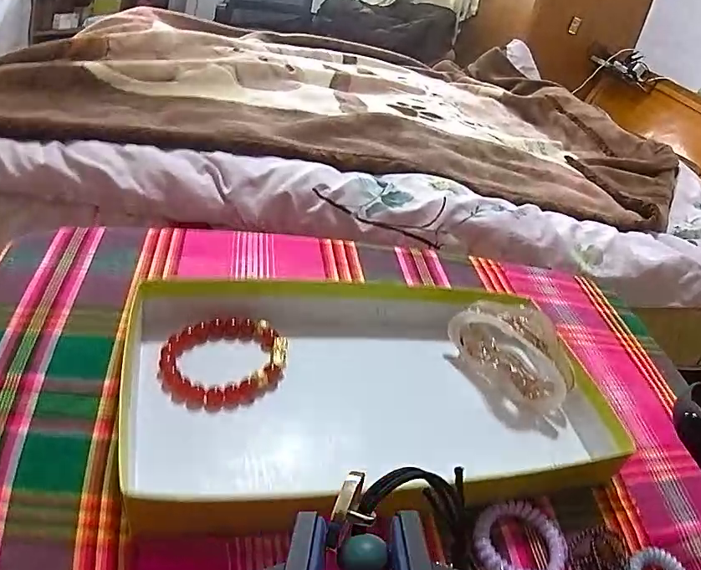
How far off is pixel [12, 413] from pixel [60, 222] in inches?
The distance is about 18.4 inches.
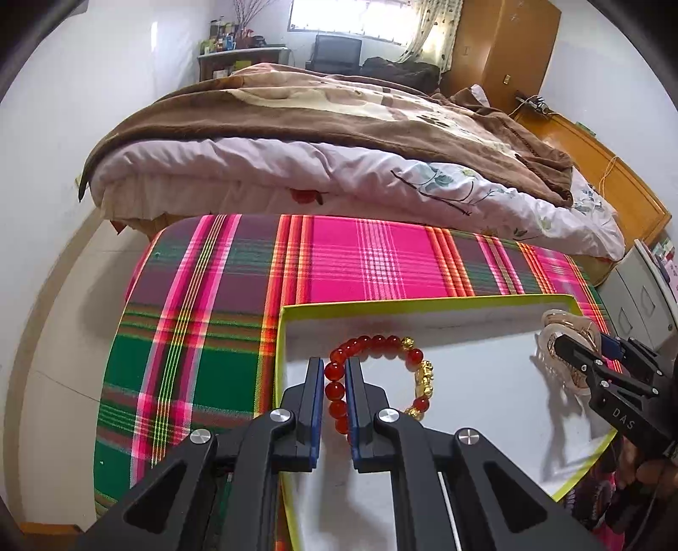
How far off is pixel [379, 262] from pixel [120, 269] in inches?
The distance is about 40.2 inches.
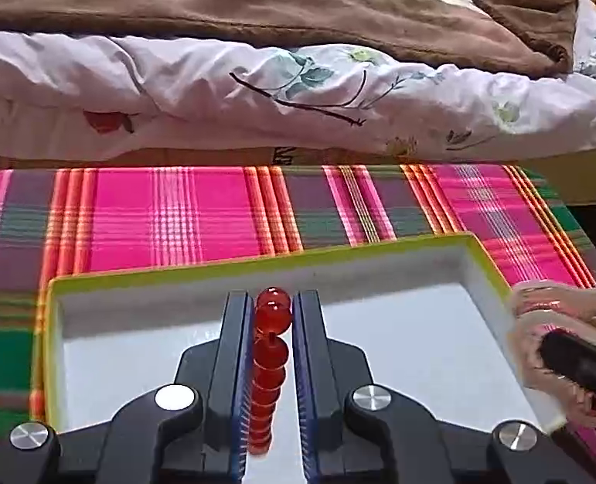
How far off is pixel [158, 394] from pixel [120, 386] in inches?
The distance is about 6.6 inches.
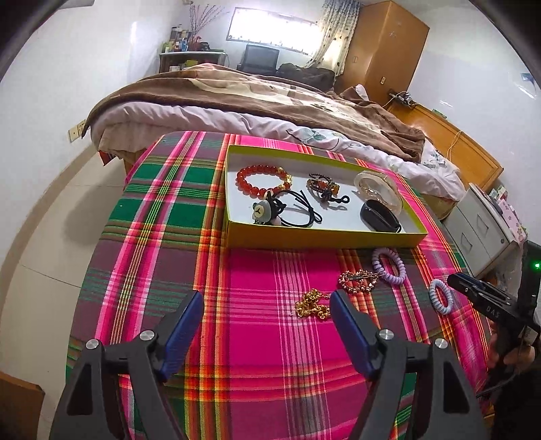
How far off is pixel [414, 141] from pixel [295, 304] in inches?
The distance is about 57.2 inches.
